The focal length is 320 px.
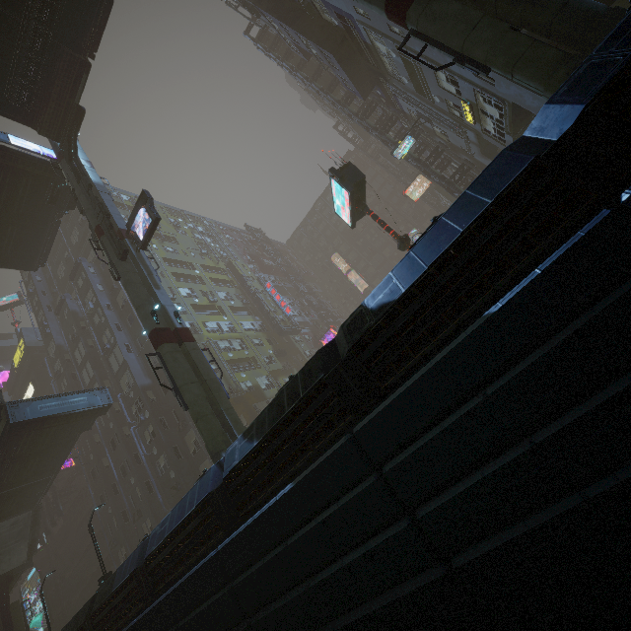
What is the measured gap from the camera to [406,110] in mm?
28219

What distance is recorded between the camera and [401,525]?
6.19 m

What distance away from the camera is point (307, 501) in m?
7.35

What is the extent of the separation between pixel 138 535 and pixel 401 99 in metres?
44.7

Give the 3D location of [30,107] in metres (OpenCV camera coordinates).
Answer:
(-18.87, -13.72, 20.86)

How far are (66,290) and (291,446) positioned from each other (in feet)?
158

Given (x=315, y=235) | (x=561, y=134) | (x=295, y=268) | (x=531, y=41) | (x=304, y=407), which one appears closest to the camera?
(x=561, y=134)

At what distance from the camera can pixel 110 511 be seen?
105 feet

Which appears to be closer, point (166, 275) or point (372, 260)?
point (166, 275)

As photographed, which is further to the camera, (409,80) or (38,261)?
(38,261)

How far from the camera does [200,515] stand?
33.3 feet

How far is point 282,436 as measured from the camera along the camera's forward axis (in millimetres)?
8383

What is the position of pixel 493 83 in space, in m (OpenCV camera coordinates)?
(8.46, -11.04, 15.00)

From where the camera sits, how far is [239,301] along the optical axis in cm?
4659

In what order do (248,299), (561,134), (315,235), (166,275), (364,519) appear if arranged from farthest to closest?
(315,235), (248,299), (166,275), (364,519), (561,134)

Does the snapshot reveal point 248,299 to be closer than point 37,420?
No

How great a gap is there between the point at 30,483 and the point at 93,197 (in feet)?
83.2

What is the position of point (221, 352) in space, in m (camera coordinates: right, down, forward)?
(-10.75, 4.22, 36.03)

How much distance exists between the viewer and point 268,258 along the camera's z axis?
67188 mm

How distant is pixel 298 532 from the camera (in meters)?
7.56

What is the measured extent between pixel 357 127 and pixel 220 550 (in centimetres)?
5705

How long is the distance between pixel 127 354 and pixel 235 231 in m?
41.8

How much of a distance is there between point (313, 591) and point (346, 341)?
226 inches
